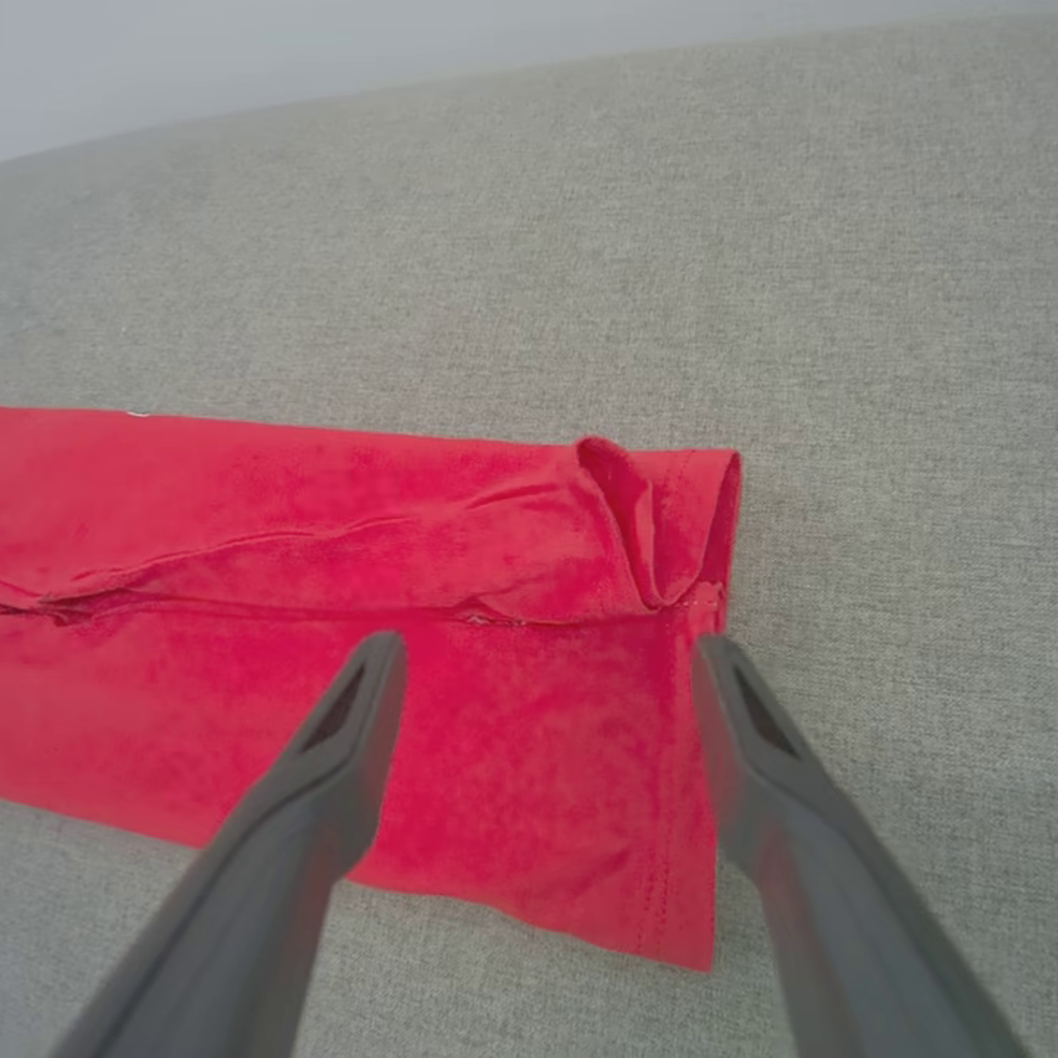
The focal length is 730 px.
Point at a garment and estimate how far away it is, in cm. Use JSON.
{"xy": [263, 545], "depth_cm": 23.7}
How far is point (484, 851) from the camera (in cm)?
19.5
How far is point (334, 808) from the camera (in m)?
0.079
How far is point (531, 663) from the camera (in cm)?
20.4
